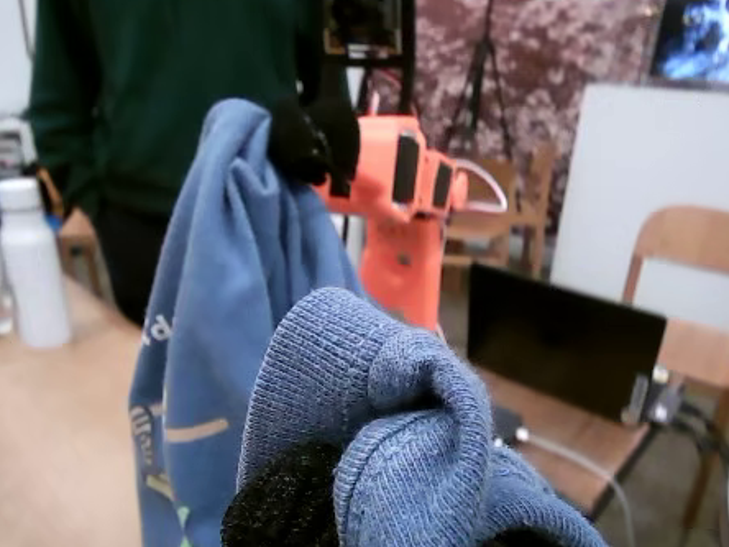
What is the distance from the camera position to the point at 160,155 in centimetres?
86.9

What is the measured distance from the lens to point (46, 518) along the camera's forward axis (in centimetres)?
52.5

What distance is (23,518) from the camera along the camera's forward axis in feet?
1.722

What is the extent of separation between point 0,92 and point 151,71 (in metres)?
2.152

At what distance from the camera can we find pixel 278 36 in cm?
86.0

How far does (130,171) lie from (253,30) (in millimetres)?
277

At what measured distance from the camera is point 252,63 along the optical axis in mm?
857

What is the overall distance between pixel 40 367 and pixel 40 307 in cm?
7.6

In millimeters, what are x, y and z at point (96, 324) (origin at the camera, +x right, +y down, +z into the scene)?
(-390, 75, 855)

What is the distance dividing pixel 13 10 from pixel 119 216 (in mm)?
2120

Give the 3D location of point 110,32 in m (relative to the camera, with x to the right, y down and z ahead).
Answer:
(-0.354, -0.338, 0.831)

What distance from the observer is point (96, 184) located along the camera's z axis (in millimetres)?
916

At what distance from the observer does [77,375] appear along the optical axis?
735 mm

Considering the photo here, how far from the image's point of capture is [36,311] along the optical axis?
762mm

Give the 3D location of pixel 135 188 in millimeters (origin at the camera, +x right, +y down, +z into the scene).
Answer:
(-344, -128, 887)

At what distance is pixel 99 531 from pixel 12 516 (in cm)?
8.5

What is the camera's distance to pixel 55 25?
0.850 meters
